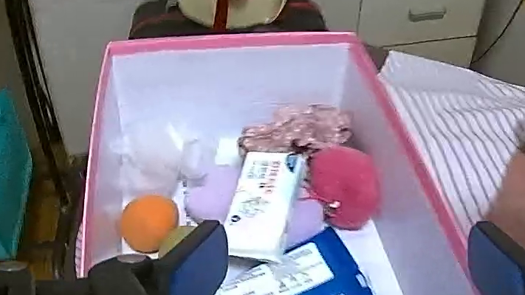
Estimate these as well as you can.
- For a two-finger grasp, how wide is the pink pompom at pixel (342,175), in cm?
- Just about 5.0 centimeters.
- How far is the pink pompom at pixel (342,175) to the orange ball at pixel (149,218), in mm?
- Best guess: 140 millimeters.
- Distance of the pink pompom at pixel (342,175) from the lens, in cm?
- The depth is 39.4 centimeters.
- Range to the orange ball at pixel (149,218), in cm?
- I'd estimate 35.7 centimeters.
